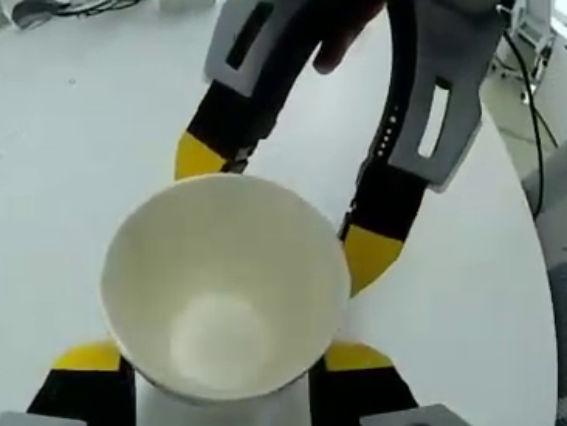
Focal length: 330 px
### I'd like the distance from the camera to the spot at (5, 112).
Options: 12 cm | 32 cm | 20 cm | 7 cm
32 cm

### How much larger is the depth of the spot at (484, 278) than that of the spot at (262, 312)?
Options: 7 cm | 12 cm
12 cm

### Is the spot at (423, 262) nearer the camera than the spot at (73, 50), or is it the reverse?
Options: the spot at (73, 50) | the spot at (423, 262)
the spot at (423, 262)

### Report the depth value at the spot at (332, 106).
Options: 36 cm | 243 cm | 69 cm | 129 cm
36 cm

